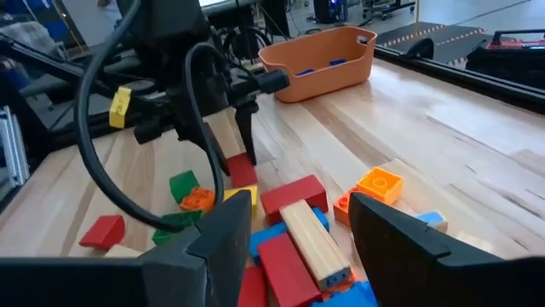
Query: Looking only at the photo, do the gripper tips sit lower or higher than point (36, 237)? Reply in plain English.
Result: In the photo, the gripper tips appear higher than point (36, 237).
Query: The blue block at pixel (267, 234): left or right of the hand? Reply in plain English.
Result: Horizontally, the blue block at pixel (267, 234) is offset from the gripper to the left.
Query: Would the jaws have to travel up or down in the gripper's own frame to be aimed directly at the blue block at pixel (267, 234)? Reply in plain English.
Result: In the gripper frame, pointing straight at the blue block at pixel (267, 234) requires the gripper to move down.
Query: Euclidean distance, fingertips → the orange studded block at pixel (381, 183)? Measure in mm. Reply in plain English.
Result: The Euclidean distance from the gripper fingertips to the orange studded block at pixel (381, 183) is 187 millimeters.
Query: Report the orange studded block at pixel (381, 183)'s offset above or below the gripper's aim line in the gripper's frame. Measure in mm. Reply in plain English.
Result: The TCP, moving up or down in the gripper frame to center on the orange studded block at pixel (381, 183), needs to go 65 millimeters down.
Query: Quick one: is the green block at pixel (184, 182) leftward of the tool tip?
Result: yes
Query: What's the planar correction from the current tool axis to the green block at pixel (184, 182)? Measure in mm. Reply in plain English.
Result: To line the gripper up with the green block at pixel (184, 182) in its own frame, it should move 122 millimeters left and 89 millimeters down.
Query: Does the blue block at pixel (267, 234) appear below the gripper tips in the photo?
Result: Yes.
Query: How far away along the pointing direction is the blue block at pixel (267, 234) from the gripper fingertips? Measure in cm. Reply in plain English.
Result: The along-axis distance from the fingertips to the blue block at pixel (267, 234) works out to 11.7 centimeters.
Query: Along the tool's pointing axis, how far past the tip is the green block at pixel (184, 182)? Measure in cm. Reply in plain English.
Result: Ignoring sideways offset, the green block at pixel (184, 182) is ahead of the fingertips along the approach axis by 20.1 centimeters.
